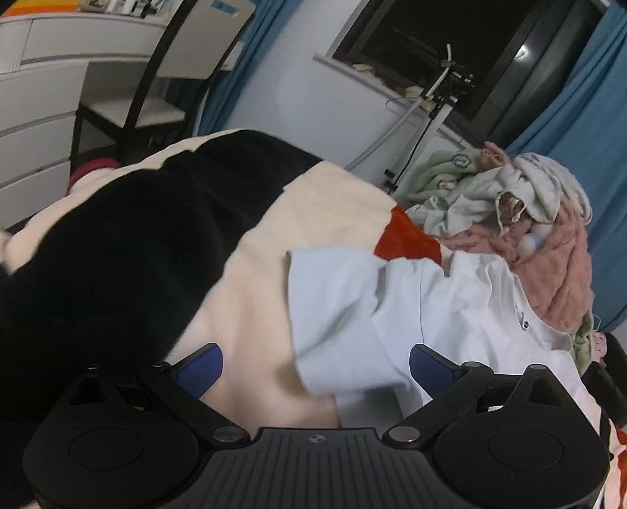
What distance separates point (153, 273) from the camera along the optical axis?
136 mm

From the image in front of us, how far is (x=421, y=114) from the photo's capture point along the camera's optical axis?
112.7 centimetres

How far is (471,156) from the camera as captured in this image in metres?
1.034

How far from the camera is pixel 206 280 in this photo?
0.522 feet

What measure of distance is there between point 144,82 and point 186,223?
85.5 cm

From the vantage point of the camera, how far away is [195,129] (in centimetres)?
137.9

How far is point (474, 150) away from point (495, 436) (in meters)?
1.266

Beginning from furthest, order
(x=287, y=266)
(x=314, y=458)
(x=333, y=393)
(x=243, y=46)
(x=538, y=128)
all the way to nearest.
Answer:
1. (x=243, y=46)
2. (x=538, y=128)
3. (x=287, y=266)
4. (x=333, y=393)
5. (x=314, y=458)

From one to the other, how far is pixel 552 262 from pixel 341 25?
139.5cm

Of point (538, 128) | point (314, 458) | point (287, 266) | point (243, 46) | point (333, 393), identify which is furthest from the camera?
point (243, 46)

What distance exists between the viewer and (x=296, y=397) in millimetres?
139

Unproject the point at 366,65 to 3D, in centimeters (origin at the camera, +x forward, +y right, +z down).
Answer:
(130.5, 26.7, -98.3)

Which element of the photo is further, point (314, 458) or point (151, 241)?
point (151, 241)

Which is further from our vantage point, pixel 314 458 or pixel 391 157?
pixel 391 157

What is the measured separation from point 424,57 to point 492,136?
541 millimetres

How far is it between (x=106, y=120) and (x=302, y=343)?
1074 millimetres

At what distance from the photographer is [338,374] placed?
0.479 feet

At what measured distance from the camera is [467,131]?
1.292m

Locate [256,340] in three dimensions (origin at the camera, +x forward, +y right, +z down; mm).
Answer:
(155, -31, 46)

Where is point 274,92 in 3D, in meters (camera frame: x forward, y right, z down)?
(1.402, -0.205, -0.857)

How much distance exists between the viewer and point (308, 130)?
4.720ft

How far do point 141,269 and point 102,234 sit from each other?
0.103 feet

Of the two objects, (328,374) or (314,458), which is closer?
(314,458)
